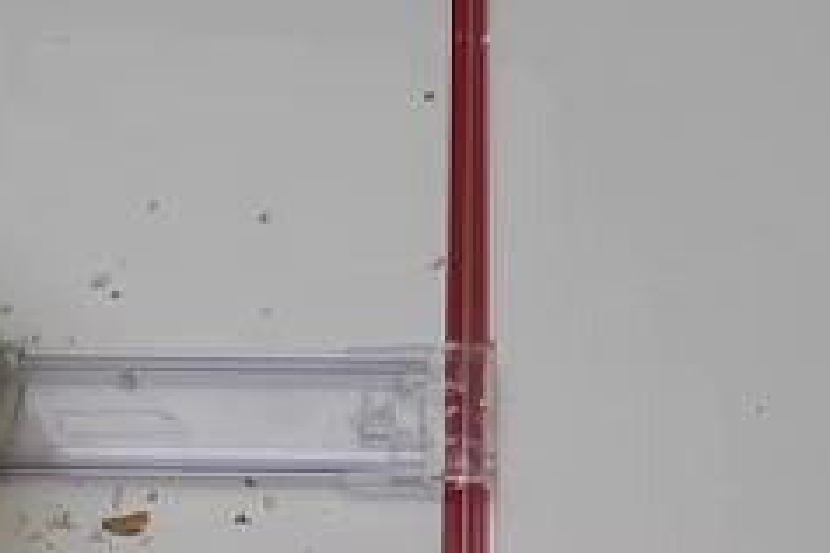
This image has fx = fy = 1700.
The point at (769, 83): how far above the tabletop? 0 millimeters
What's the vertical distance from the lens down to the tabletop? 338 millimeters
